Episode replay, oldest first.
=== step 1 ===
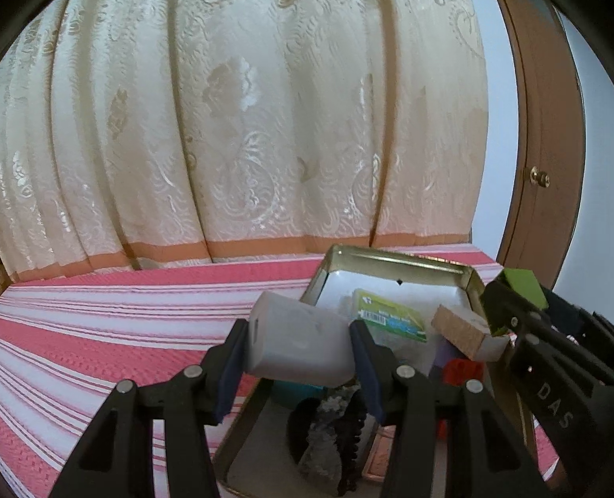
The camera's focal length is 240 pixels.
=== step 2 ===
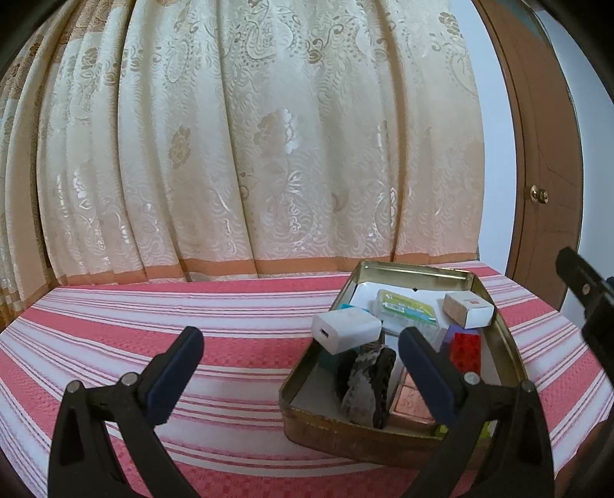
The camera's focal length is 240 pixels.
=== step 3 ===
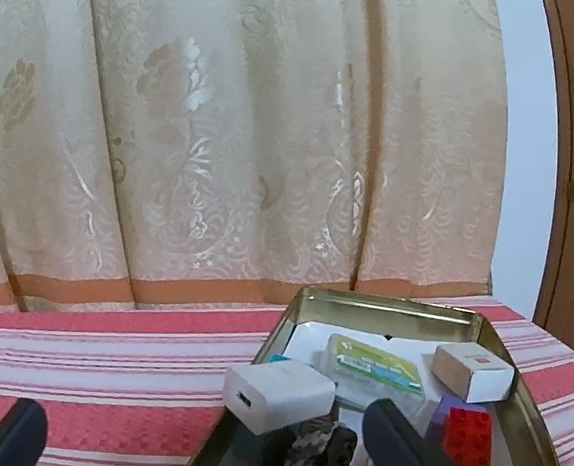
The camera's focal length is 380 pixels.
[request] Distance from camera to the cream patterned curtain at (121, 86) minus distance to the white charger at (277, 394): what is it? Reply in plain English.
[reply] Approximately 199 mm.
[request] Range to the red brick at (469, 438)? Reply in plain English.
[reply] 184 mm or so.
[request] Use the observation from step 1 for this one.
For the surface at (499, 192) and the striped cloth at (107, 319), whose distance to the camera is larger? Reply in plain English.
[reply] The surface at (499, 192) is further.
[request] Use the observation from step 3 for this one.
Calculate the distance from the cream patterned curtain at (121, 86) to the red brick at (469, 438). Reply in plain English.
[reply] That's roughly 437 mm.
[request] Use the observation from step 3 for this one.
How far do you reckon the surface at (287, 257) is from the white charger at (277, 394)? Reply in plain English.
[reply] It's about 294 mm.
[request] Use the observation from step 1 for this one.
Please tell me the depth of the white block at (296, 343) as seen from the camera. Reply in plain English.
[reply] The depth is 94 mm.
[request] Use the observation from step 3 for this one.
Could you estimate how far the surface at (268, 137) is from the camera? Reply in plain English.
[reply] Maybe 422 mm.
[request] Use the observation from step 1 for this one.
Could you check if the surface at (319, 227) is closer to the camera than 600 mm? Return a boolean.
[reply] true
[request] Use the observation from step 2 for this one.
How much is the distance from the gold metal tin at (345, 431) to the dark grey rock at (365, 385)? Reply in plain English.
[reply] Looks like 47 mm.
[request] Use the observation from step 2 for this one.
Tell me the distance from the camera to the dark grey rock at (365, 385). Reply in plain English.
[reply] Looks like 152 mm.
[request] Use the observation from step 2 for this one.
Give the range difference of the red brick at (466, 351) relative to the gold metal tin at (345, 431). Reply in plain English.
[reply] The red brick at (466, 351) sits 55 mm further back.
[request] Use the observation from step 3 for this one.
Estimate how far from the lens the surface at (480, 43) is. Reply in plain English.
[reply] Around 428 mm.
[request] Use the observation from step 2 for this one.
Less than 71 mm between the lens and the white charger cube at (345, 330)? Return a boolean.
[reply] false
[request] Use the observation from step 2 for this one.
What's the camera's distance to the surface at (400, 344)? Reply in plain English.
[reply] The camera is 100 mm from the surface at (400, 344).
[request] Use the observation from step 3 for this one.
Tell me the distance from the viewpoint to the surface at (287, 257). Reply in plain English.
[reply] 456 mm, roughly.
